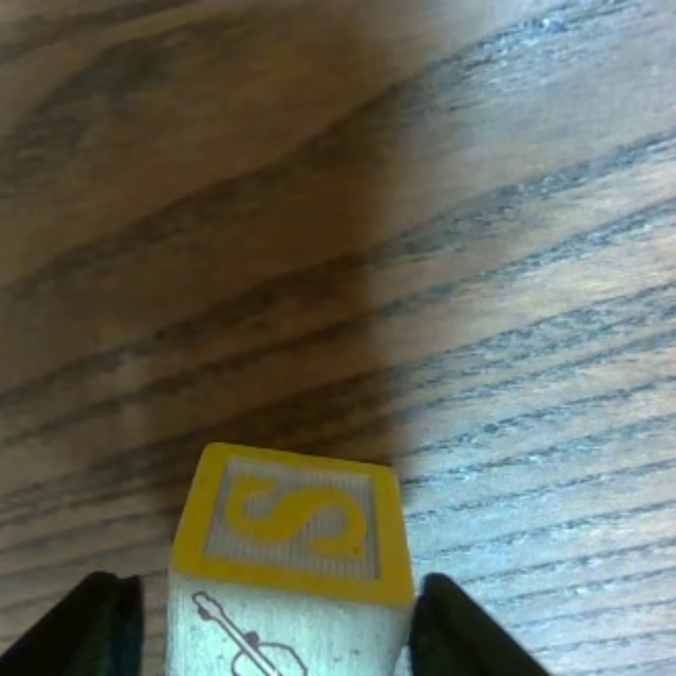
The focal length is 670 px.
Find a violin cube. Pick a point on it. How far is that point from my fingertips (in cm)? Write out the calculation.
Where the fingertips would meet: pixel (249, 611), depth ≈ 9.5 cm
Violin cube: pixel (290, 575), depth ≈ 8.3 cm
Forward = object depth - fingertip depth = 8.3 - 9.5 = -1.2 cm
Right of the fingertips ≈ 0.5 cm
Down from the fingertips ≈ -0.9 cm
Straight-line distance = √(forward² + right² + down²) = √((-1.2)² + 0.5² + (-0.9)²) = 1.6 cm
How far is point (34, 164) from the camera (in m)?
0.093
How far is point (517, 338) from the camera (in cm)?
9.5
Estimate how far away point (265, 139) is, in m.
0.088
